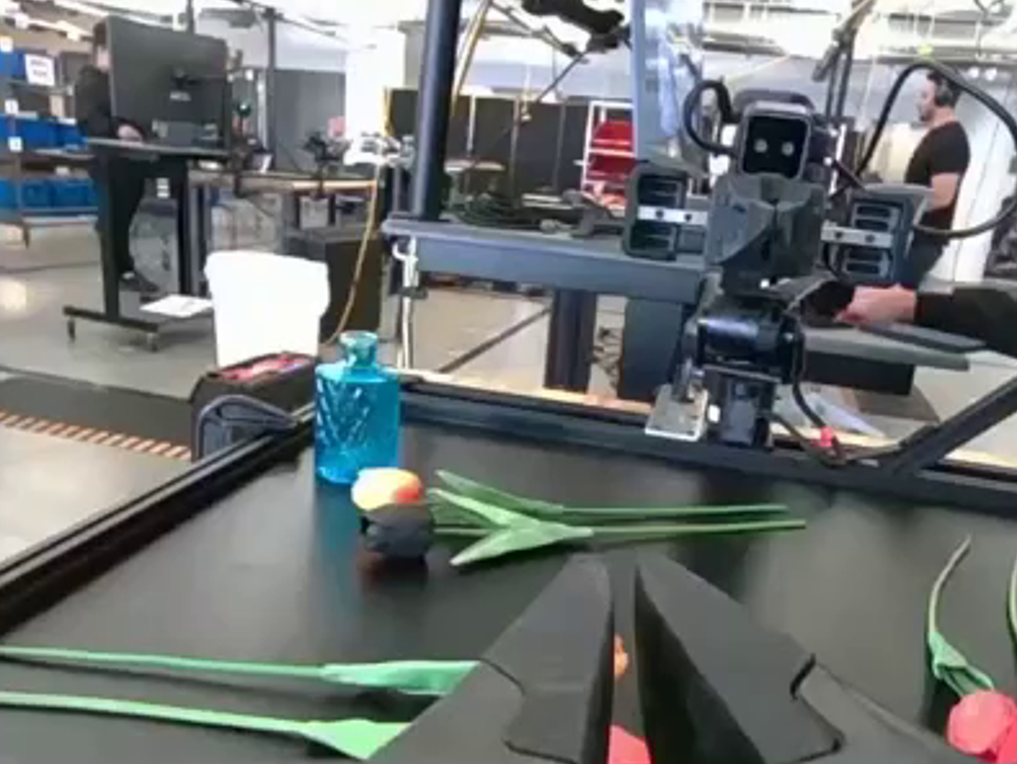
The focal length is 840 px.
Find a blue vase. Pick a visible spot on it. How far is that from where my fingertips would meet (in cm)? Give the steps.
Where the fingertips would meet: at (627, 590), depth: about 11.0 cm
Blue vase: at (354, 406), depth: about 60.9 cm
Ahead = object depth - fingertip depth = 60.9 - 11.0 = 49.9 cm
Right of the fingertips: about -15.2 cm
Down from the fingertips: about -4.6 cm
Total distance = sqrt(ahead^2 + right^2 + down^2) = sqrt(49.9^2 + (-15.2)^2 + (-4.6)^2) = 52.4 cm
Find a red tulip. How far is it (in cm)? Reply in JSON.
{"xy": [987, 731], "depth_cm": 36.1}
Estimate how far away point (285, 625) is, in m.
0.44
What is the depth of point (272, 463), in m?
0.65
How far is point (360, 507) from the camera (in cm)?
57.6
